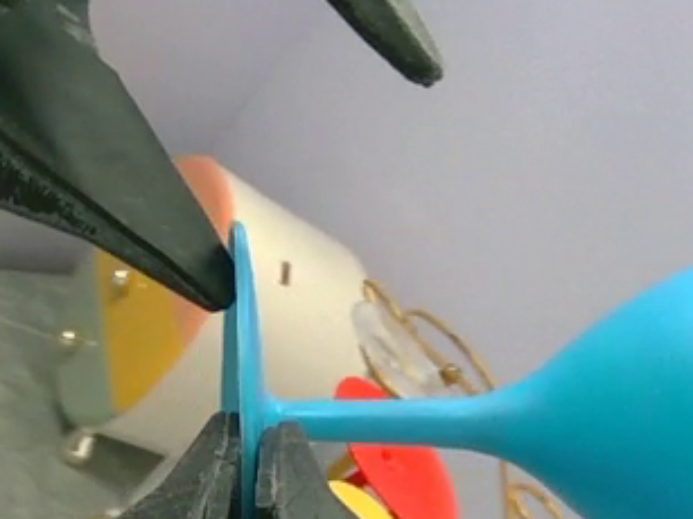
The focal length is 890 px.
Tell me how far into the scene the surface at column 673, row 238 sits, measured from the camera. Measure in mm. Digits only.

719

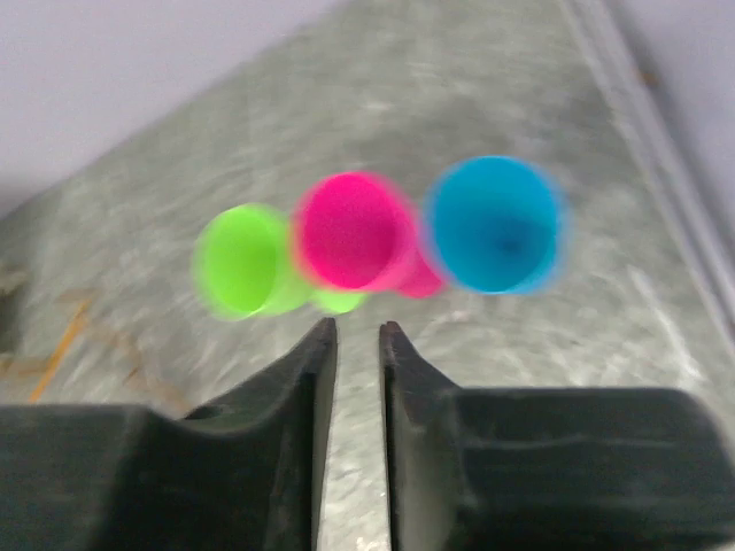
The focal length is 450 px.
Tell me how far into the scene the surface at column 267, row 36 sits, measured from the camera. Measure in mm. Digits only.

538

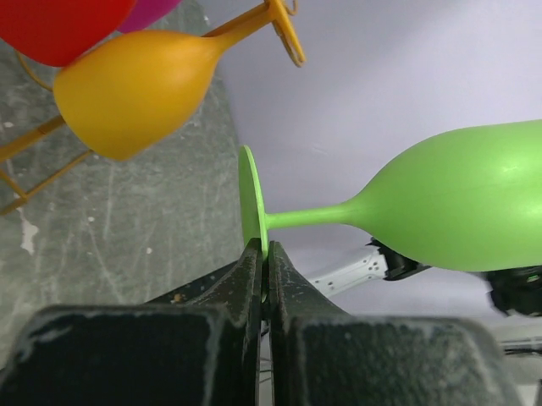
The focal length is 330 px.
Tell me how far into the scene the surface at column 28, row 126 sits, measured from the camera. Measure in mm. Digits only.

393

